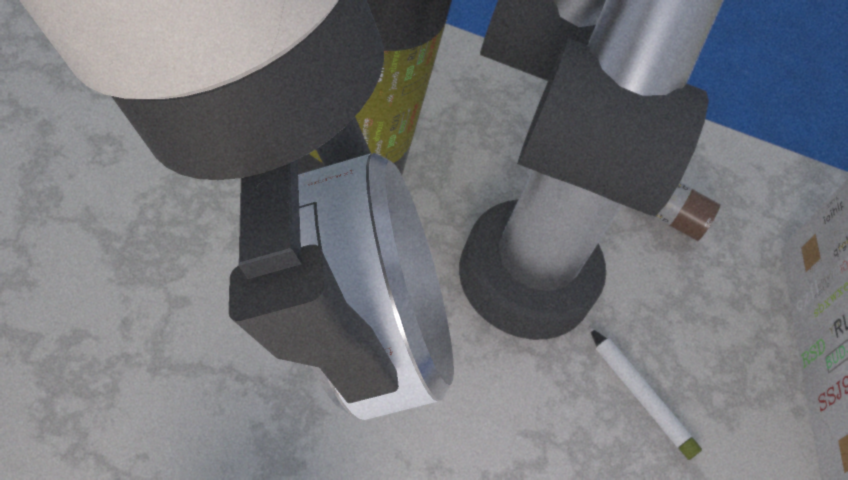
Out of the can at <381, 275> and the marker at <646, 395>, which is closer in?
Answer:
The can.
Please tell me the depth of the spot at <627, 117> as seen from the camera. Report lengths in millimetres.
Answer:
467 mm.
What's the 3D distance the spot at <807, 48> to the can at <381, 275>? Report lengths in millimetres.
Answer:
1906 mm.
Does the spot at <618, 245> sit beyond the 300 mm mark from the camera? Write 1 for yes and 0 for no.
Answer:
1
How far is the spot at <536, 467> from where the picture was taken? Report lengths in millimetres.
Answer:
563 mm.
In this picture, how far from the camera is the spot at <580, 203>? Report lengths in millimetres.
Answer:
516 mm.
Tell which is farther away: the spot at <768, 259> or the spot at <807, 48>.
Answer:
The spot at <807, 48>.
